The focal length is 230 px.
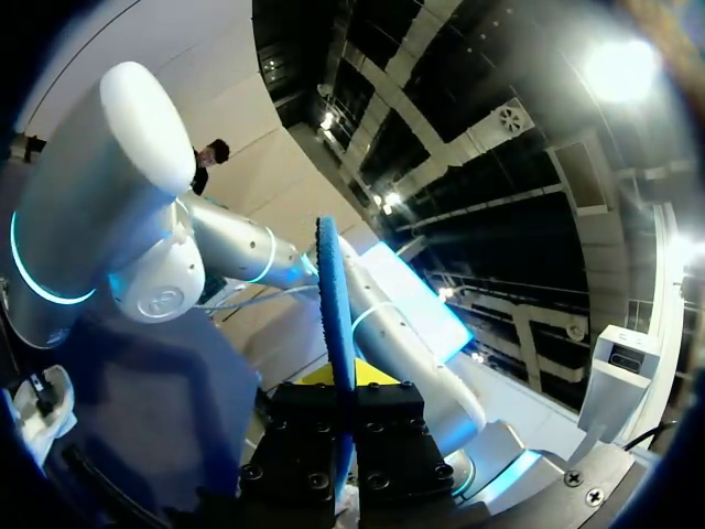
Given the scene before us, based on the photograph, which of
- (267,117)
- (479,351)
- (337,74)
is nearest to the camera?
(267,117)

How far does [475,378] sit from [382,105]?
5.62 metres

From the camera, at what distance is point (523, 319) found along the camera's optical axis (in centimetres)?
491.4

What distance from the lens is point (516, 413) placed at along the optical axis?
1616 mm

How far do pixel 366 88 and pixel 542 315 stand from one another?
7045mm

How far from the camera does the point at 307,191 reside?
2.25 meters

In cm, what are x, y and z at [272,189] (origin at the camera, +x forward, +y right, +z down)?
(220.5, -80.0, -83.2)

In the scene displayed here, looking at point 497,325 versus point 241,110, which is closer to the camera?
point 241,110

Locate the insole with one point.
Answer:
(334, 299)

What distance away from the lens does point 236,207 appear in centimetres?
213.1

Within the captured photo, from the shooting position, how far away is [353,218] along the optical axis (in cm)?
222.0

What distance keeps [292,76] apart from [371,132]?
9.659ft

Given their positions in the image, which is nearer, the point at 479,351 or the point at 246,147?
the point at 246,147

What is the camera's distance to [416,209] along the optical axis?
20.614ft

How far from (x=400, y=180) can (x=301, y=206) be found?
452.3 centimetres

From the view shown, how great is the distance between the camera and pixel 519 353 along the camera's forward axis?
542.2 cm

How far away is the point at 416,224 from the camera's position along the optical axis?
661.3 cm

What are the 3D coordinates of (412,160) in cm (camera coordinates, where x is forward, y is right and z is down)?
(509.8, 151.0, -266.8)
